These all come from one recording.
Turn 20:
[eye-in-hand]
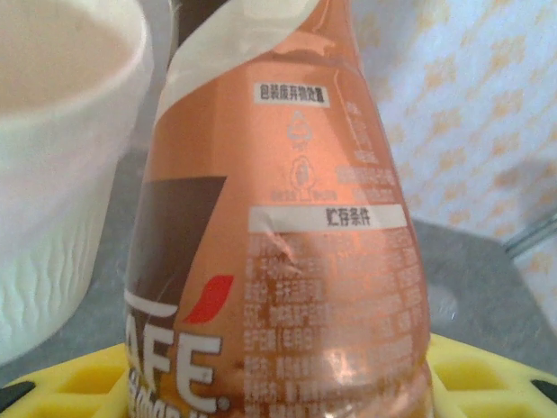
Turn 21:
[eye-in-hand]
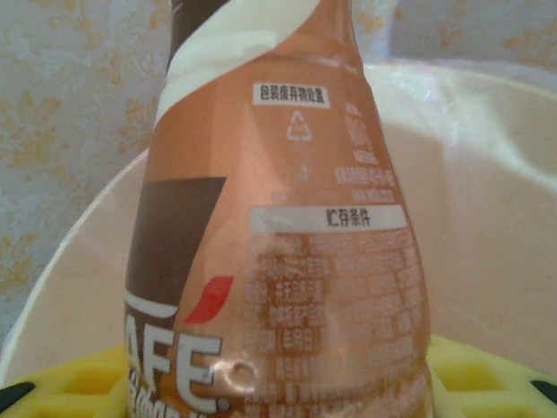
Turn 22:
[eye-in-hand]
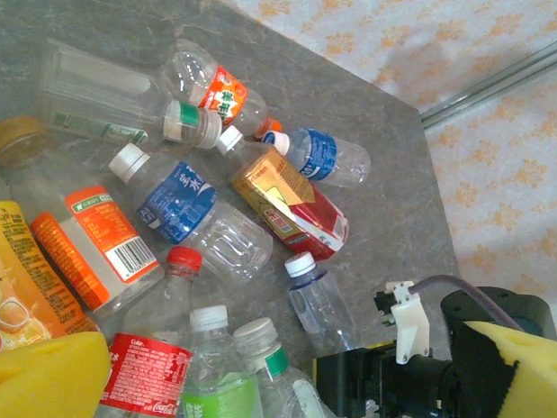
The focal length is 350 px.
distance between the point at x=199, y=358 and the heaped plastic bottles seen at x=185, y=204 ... 12.7 cm
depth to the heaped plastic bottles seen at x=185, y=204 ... 29.6 cm
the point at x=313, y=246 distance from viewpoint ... 39.7 cm
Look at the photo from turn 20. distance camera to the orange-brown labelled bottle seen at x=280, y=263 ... 5.5 cm
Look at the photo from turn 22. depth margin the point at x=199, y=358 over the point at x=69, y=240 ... 4.7 cm
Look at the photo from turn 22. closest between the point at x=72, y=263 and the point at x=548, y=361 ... the point at x=548, y=361
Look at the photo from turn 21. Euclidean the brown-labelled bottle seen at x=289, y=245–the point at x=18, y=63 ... 21.1 cm
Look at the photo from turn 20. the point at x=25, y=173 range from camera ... 17.0 cm
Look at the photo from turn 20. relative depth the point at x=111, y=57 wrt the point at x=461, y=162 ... -39.3 cm
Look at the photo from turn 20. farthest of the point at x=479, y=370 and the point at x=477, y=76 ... the point at x=477, y=76
